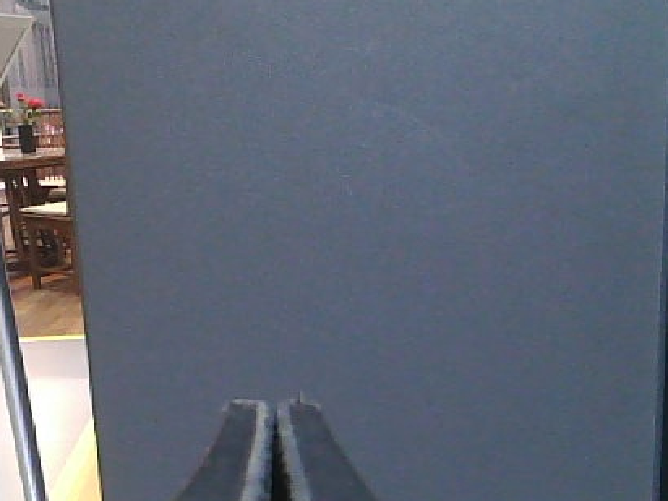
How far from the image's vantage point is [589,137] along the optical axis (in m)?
0.488

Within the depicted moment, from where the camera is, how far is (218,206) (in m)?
0.503

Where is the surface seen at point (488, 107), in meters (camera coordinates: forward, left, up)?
(0.484, -0.091, 0.084)

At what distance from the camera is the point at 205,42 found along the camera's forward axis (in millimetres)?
472

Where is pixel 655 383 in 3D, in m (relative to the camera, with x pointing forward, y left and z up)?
(0.517, -0.199, -0.083)

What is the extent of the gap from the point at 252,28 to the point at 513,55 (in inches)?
5.99

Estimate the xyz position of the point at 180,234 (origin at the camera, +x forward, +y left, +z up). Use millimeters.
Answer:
(508, 98, 10)

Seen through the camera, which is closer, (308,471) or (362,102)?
(308,471)

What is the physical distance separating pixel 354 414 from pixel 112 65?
27.7 cm

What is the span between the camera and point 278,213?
0.503 m

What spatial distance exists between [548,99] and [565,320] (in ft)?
0.453

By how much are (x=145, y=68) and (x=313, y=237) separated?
0.146 metres

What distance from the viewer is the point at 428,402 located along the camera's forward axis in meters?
0.542

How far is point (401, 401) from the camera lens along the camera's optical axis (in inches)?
21.39

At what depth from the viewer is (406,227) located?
0.505 metres

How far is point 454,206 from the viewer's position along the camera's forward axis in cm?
50.0

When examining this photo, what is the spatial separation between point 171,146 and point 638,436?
349 mm

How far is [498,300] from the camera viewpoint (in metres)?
0.517

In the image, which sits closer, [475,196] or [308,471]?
[308,471]

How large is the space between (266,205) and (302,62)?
90 millimetres

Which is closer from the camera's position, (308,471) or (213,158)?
(308,471)
